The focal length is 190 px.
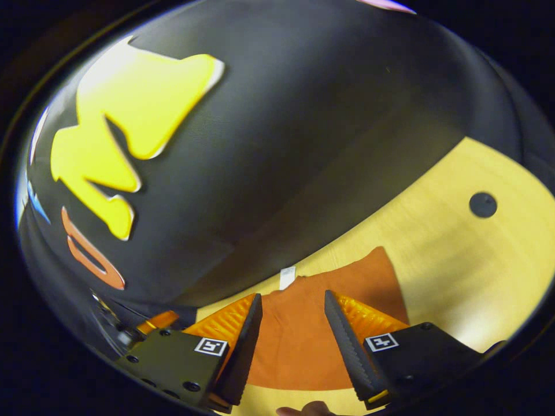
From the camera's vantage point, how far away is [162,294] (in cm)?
47.8

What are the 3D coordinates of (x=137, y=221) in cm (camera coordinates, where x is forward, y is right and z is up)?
(27.0, -25.7, -2.6)

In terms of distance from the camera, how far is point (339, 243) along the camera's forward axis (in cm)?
39.3

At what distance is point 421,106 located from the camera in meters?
0.192

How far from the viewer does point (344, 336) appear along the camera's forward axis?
72 millimetres

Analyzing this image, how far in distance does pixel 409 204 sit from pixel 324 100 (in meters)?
0.278

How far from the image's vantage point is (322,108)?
7.50 inches

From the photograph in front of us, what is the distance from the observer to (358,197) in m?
0.317

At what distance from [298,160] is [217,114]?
0.125 metres

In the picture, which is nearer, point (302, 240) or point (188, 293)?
point (302, 240)

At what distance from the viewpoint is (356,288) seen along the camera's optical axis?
0.277m

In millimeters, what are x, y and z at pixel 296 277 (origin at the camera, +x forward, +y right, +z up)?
(395, 42, -179)

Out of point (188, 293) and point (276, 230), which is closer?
point (276, 230)

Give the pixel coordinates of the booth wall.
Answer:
(296, 144)

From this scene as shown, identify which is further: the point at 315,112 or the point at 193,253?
the point at 193,253

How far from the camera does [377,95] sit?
0.178 meters

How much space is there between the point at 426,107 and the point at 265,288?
61.8 cm

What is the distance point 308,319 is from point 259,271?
192 millimetres

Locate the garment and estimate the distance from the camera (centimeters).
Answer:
(302, 341), 26.7 centimeters
